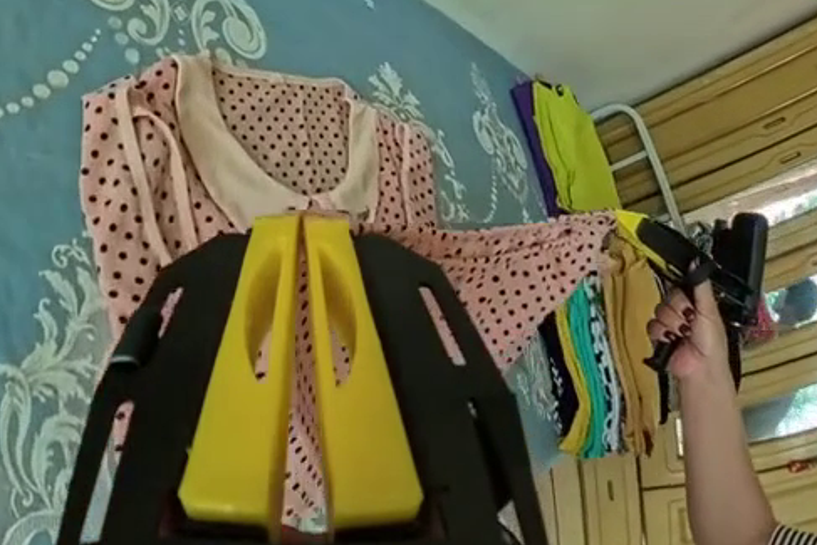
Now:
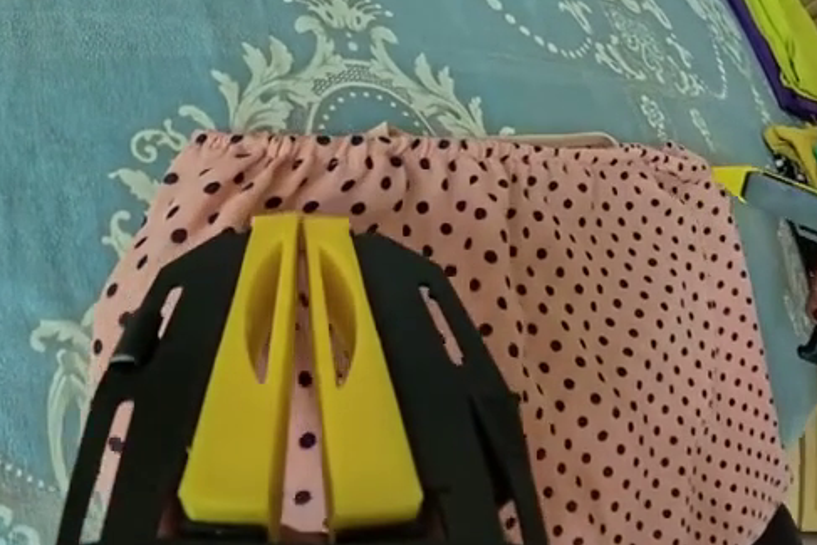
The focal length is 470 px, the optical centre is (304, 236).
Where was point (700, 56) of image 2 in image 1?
[475, 188]
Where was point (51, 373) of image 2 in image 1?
[1, 395]
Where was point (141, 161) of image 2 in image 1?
[58, 266]
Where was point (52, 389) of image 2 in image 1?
[1, 406]
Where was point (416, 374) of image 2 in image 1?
on the gripper
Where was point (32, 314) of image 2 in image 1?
out of view
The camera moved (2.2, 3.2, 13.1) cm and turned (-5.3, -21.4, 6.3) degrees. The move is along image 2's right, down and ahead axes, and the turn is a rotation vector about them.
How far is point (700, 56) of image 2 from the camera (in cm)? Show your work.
Same point in image 1: (475, 188)
Lens distortion: too large to triangulate
Estimated depth ≈ 40.0 cm
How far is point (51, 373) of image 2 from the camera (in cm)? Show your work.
Same point in image 1: (1, 395)
Lens distortion: too large to triangulate
Estimated depth ≈ 14.5 cm
